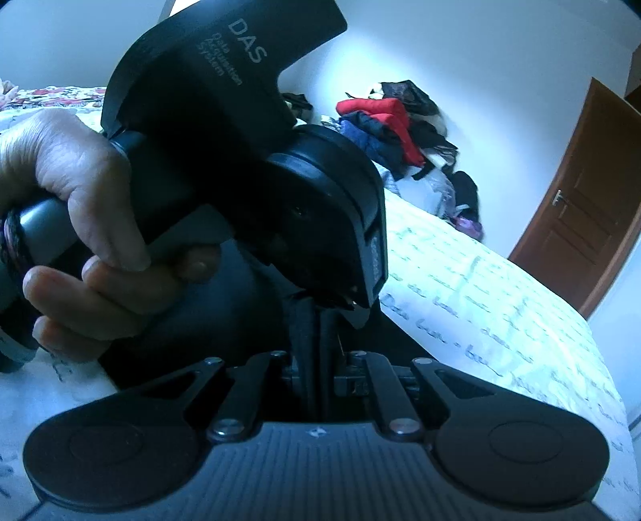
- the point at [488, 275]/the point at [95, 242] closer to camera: The point at [95, 242]
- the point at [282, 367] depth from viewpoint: 9.5 centimetres
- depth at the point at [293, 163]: 8.6 centimetres
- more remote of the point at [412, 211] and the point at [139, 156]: The point at [412, 211]
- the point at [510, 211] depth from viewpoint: 202.2 centimetres
